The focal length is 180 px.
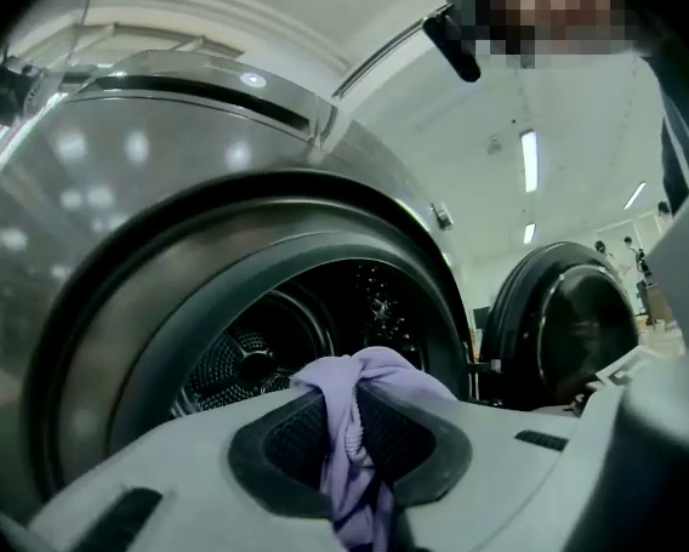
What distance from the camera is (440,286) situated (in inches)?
10.22

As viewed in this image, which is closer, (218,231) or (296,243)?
(218,231)

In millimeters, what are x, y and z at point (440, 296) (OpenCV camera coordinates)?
(144, 29, 255)

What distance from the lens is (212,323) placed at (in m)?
0.070

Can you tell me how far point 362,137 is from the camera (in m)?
0.192

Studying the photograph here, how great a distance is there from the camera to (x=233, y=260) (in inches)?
3.17

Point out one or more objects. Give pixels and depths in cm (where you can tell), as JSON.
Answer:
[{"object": "drum", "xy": [261, 356], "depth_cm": 48.2}, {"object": "cloth", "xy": [354, 431]}]

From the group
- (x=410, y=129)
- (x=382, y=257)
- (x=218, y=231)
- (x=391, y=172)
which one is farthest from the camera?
(x=410, y=129)

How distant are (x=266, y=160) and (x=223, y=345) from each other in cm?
51.2

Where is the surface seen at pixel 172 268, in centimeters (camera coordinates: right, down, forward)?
(-7.3, -0.4, 6.0)

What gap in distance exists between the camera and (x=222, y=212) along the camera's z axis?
0.263 feet

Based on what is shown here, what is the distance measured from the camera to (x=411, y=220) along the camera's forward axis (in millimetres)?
203

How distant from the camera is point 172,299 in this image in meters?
0.058

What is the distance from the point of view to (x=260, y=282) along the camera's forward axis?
0.293ft

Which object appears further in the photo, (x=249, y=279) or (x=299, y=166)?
(x=299, y=166)

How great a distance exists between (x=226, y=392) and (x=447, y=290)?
57.6cm

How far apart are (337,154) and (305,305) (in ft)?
1.714

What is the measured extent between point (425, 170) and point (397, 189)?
276.7 cm
